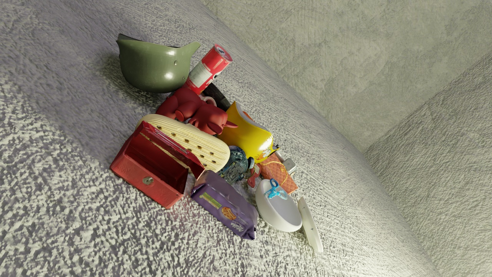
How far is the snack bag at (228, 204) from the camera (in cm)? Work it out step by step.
Opposite edges: (195, 182), (255, 231)
Actual size ≈ 19.5 cm
Apparent size = √((255 − 195)² + (231 − 182)²) = 77 px
Focal length ≈ 350 px
Distance = focal length × actual size / apparent size = 350 × 19.5 / 77 = 88.6 cm
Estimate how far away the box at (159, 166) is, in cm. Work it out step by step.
Opposite edges: (121, 147), (184, 190)
Actual size ≈ 16.5 cm
Apparent size = √((184 − 121)² + (190 − 147)²) = 76 px
Distance = focal length × actual size / apparent size = 350 × 16.5 / 76 = 76.0 cm
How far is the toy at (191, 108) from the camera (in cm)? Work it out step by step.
Opposite edges: (165, 99), (237, 127)
Actual size ≈ 21.7 cm
Apparent size = √((237 − 165)² + (127 − 99)²) = 77 px
Distance = focal length × actual size / apparent size = 350 × 21.7 / 77 = 98.6 cm
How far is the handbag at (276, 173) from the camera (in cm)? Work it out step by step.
Opposite edges: (266, 159), (289, 194)
Actual size ≈ 14.8 cm
Apparent size = √((289 − 266)² + (194 − 159)²) = 42 px
Distance = focal length × actual size / apparent size = 350 × 14.8 / 42 = 123.3 cm
